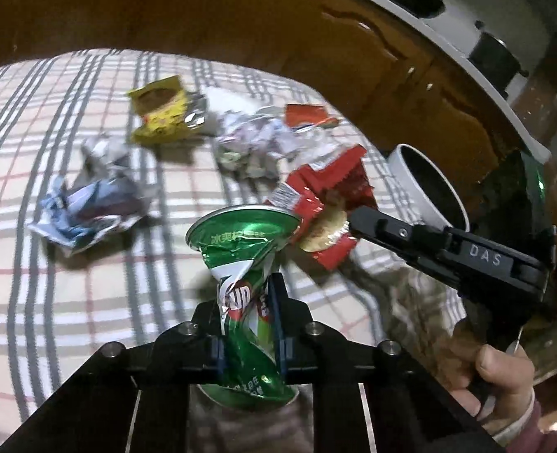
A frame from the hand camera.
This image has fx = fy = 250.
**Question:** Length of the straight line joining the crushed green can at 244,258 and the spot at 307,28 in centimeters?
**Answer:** 83.8

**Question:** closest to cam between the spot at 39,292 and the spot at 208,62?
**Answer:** spot at 39,292

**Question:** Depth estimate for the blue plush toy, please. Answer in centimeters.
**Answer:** no blue plush toy in this image

